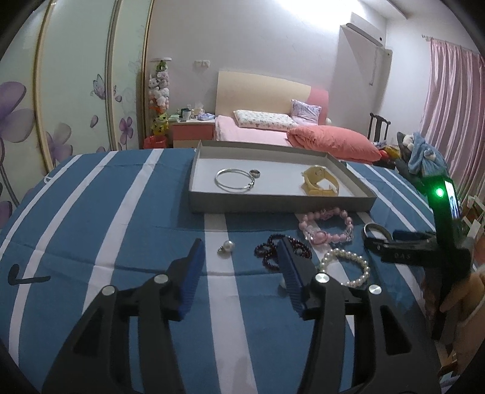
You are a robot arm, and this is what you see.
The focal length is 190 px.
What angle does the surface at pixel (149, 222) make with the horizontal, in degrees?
0
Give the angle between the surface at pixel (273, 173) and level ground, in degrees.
2
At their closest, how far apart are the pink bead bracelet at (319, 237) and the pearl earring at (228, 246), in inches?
3.7
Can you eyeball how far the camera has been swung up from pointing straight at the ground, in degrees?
55
